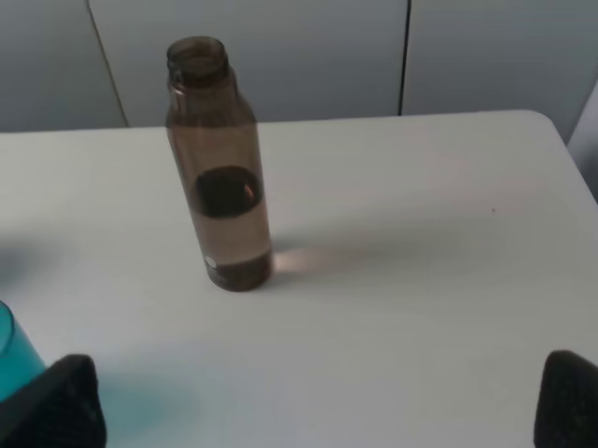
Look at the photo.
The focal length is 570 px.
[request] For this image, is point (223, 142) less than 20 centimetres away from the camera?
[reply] no
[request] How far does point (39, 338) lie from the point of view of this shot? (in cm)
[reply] about 46.0 centimetres
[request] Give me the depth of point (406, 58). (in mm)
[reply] about 730 millimetres
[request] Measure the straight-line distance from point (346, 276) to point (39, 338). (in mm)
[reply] about 255 millimetres
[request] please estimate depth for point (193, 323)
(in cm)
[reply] about 46.7 centimetres
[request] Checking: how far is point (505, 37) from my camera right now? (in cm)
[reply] about 70.2 centimetres
